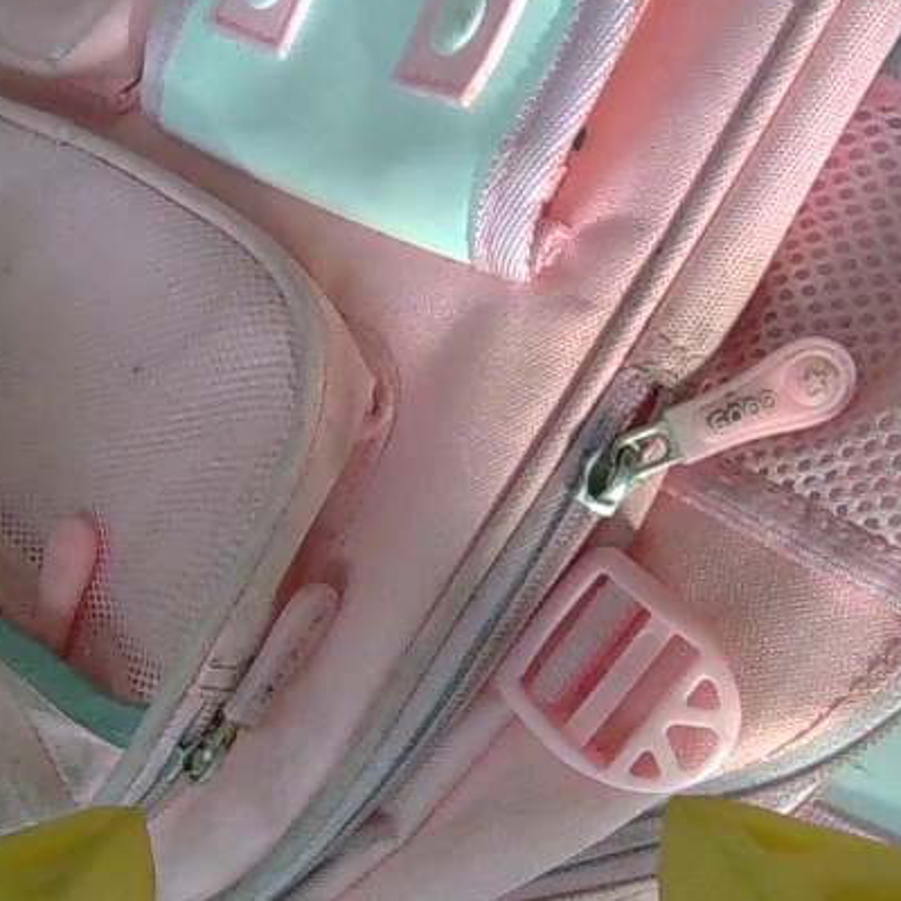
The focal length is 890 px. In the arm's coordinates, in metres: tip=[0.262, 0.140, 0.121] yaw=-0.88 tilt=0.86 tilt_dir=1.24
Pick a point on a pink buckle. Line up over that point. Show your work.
Pink buckle: pixel (618, 674)
Where the gripper would land: (610, 803)
Error right in the image ≈ 0.006 m
Error up in the image ≈ 0.021 m
Image right, in the arm's axes = (cos(yaw), sin(yaw)) = (cos(-0.88), sin(-0.88)) = (0.637, -0.771)
Image up, in the arm's axes = (-sin(yaw), cos(yaw)) = (0.771, 0.637)
Move = error right · image right + error up · image up = 0.006 · (0.637, -0.771) + 0.021 · (0.771, 0.637) = (0.020, 0.009) m
Goal = tip + move = (0.262, 0.140) + (0.020, 0.009) = (0.282, 0.149) m
Distance to move = √(0.020² + 0.009²) = 0.022 m
Lined up to begin with (within 0.02 m)? 0.022 ≥ 0.02, so no
